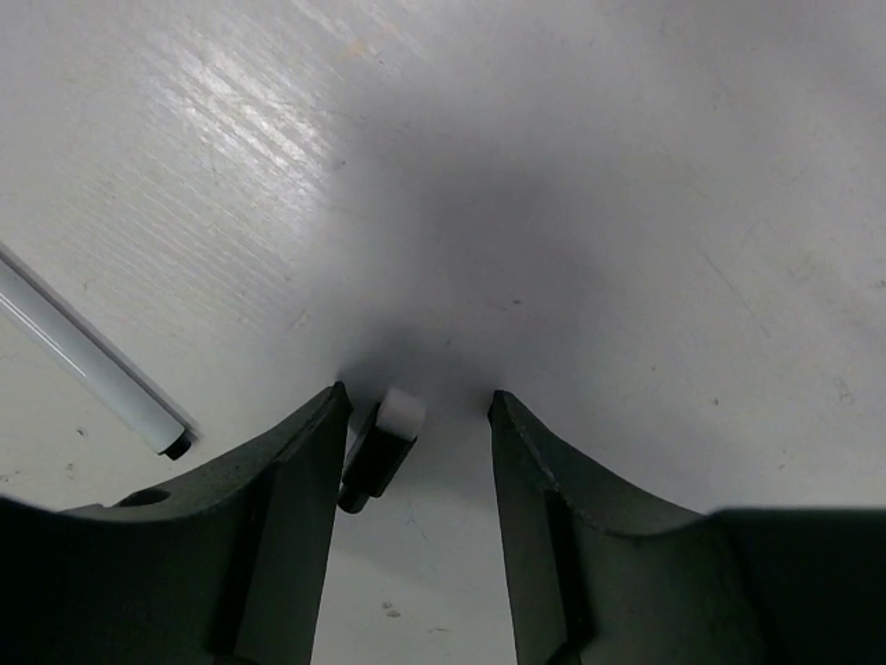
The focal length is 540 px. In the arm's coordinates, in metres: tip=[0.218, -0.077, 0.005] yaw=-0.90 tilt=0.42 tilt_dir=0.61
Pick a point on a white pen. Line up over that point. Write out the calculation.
White pen: pixel (25, 305)
Spot straight below the gripper: (419, 397)
Offset right in the picture ≈ -0.100 m
Offset up in the picture ≈ 0.028 m
Picture right, in the arm's axes = (cos(yaw), sin(yaw)) = (cos(-0.90), sin(-0.90)) = (0.622, -0.783)
Picture up, in the arm's axes = (-sin(yaw), cos(yaw)) = (0.783, 0.622)
Move = offset right × picture right + offset up × picture up = -0.100 × (0.622, -0.783) + 0.028 × (0.783, 0.622) = (-0.040, 0.096) m
Goal = tip + move = (0.218, -0.077) + (-0.040, 0.096) = (0.178, 0.019) m
Distance to move = √((-0.040)² + 0.096²) = 0.104 m
Lined up before the move (within 0.02 m)? 0.104 ≥ 0.02, so no
